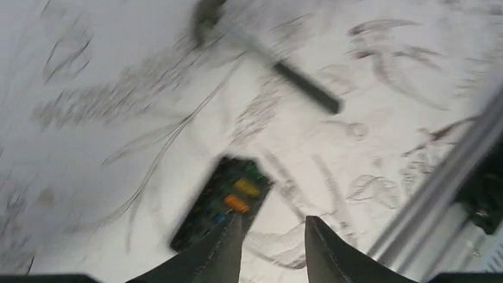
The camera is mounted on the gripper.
1. Left of the end effector or right of it, where's the red fuse at 233,201?
left
2. Along the tool's pointing axis, how far past the tip is the red fuse at 233,201? Measure in centimetres. Roughly is fine.
8
3. Are the gripper fingertips closer than 40 centimeters to the hammer? Write 1 for yes and 0 for no.
1
